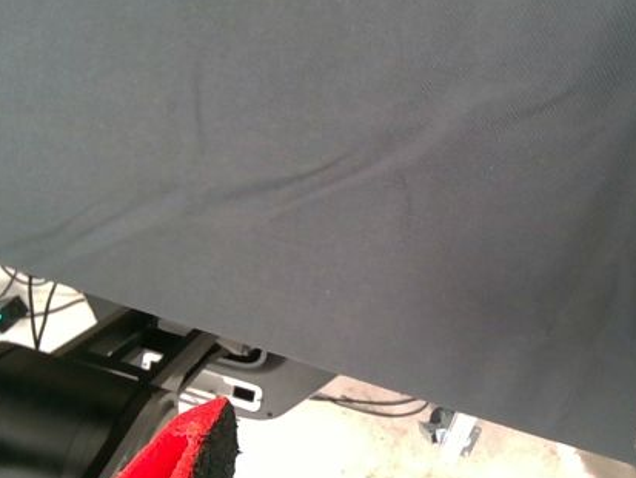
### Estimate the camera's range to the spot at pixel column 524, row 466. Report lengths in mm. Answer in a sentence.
The depth of the spot at pixel column 524, row 466 is 1438 millimeters.

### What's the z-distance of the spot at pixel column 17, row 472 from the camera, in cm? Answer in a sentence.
From the lens, the spot at pixel column 17, row 472 is about 51.4 centimeters away.

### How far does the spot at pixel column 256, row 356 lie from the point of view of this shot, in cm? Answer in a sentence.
From where the picture was taken, the spot at pixel column 256, row 356 is about 96.0 centimeters away.

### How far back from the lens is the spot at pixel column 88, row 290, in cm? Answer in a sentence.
Along the camera's viewing axis, the spot at pixel column 88, row 290 is 26.1 centimeters out.

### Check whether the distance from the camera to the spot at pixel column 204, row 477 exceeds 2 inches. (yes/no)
Yes

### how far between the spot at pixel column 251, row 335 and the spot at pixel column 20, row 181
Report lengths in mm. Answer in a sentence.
The real-world distance between the spot at pixel column 251, row 335 and the spot at pixel column 20, row 181 is approximately 107 millimeters.

